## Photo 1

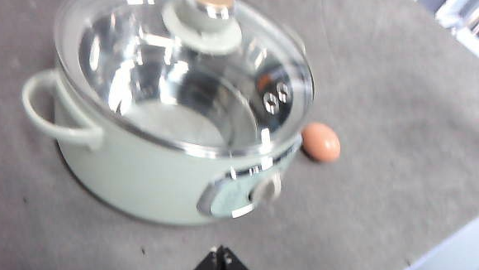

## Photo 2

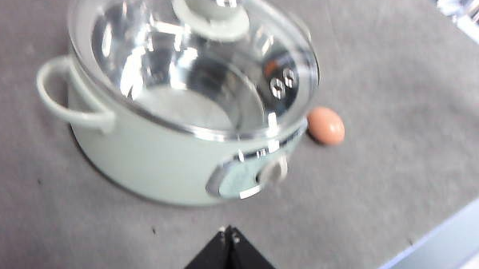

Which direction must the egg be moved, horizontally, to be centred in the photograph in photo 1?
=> left
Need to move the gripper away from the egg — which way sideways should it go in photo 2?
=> left
